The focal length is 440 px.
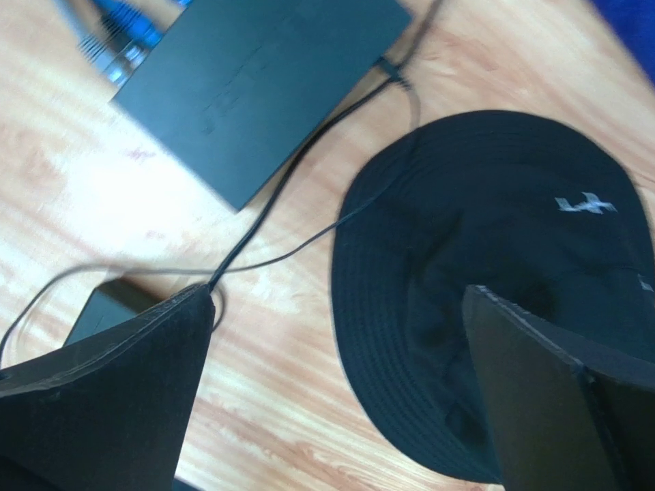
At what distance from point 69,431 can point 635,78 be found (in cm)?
35.1

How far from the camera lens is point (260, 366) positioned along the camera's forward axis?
32.5 cm

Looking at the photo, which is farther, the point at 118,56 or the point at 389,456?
the point at 389,456

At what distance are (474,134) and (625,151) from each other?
106 millimetres

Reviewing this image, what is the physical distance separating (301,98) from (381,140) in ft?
0.203

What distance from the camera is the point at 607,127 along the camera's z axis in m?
0.288

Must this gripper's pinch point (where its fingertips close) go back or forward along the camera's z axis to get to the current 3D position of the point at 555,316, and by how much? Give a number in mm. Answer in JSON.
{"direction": "forward", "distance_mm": 44}

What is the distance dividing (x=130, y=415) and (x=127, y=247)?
23.5 cm

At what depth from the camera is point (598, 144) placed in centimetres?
29.0

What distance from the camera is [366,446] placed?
339 millimetres

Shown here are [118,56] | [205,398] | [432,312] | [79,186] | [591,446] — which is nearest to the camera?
[591,446]

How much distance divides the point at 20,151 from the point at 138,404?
0.887 ft

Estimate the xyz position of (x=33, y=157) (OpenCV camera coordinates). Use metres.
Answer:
(-0.194, -0.058, 0.293)

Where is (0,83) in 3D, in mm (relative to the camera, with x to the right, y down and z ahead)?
(-208, -103, 283)

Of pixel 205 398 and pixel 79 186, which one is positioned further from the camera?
pixel 205 398

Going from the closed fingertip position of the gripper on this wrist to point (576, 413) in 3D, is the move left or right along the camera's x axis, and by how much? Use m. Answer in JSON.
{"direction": "right", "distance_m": 0.041}

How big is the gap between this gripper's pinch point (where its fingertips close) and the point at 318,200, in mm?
157

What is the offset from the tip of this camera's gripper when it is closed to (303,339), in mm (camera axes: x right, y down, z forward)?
(-20, 51, 171)

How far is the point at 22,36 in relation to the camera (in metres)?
0.277

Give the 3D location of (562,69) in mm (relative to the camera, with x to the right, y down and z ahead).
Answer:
(154, -115, 280)

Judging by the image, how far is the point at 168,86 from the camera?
25.9cm

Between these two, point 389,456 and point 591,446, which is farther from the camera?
point 389,456

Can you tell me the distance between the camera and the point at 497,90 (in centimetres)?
28.3

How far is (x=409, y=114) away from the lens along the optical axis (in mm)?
287

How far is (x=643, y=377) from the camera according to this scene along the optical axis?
6.8cm

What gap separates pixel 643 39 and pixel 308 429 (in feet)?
1.139

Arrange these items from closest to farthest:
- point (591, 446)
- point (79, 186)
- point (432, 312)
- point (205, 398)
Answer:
1. point (591, 446)
2. point (432, 312)
3. point (79, 186)
4. point (205, 398)
